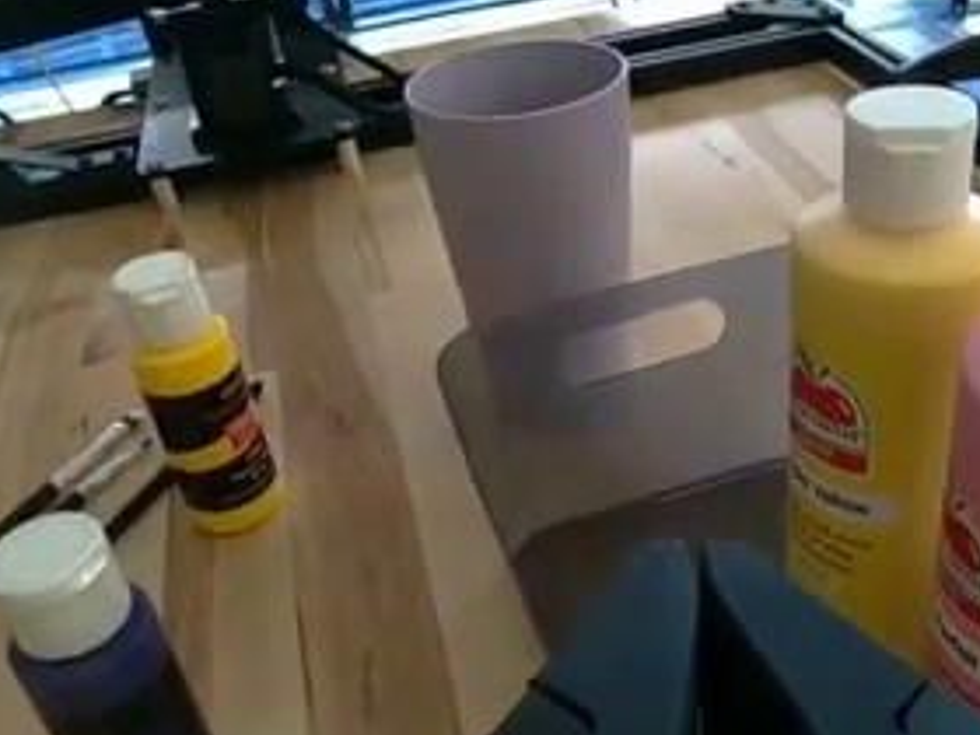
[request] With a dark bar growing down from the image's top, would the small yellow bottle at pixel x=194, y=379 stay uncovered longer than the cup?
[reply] yes
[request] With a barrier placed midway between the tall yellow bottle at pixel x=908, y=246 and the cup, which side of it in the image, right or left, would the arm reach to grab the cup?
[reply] left
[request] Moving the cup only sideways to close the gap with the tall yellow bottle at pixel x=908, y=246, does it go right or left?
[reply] right
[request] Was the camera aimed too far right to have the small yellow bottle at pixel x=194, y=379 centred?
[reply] yes
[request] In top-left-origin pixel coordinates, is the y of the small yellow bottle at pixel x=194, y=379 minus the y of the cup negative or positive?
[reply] positive
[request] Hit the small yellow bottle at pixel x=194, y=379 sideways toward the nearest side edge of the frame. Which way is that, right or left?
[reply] left
